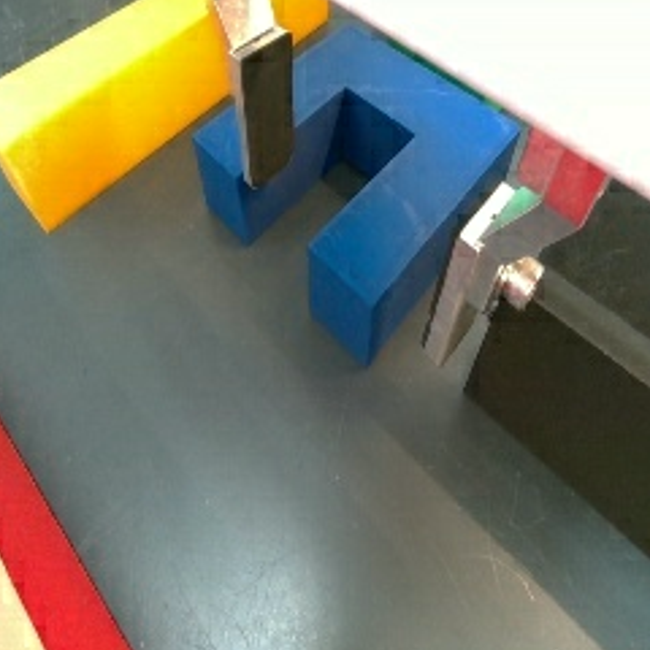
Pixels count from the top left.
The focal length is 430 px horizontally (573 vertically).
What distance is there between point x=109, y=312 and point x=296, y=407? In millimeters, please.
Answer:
86
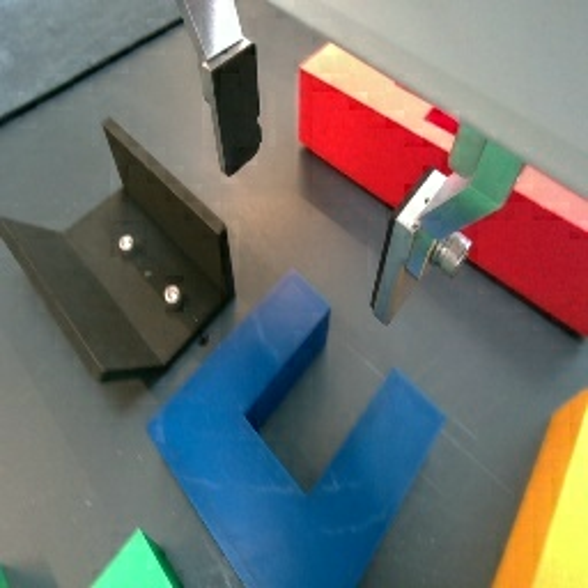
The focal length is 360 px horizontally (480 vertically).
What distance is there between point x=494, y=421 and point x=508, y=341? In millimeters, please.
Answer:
44
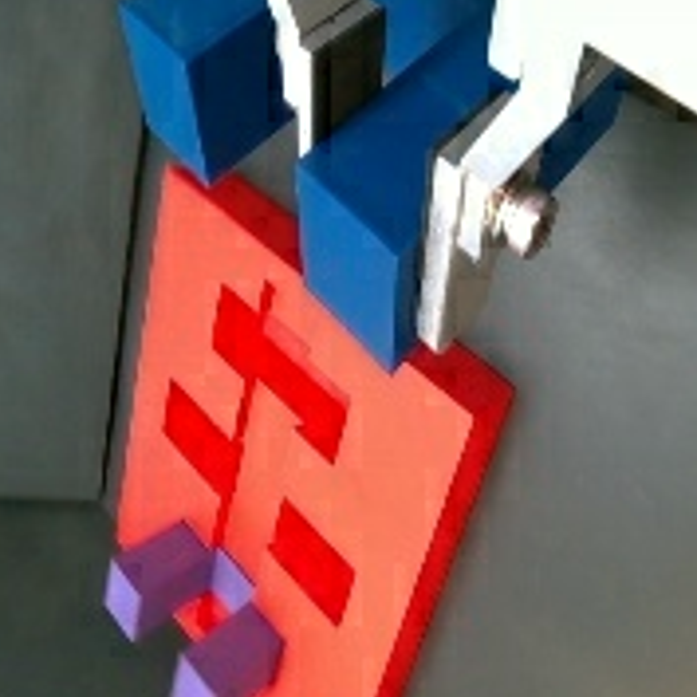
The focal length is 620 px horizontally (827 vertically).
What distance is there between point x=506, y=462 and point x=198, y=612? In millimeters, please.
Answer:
235
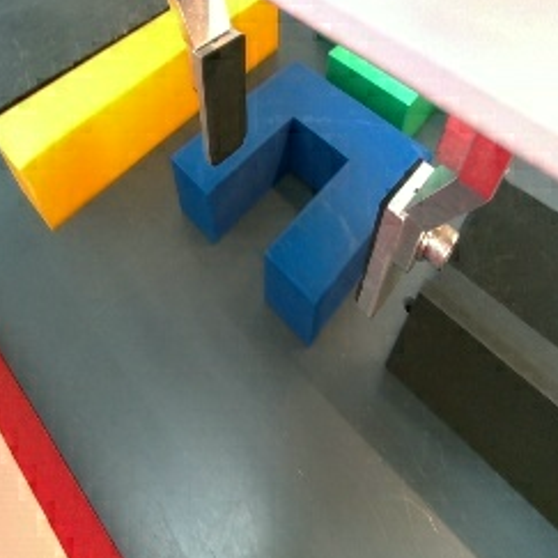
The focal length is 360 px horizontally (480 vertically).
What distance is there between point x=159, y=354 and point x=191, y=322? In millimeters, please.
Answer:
19
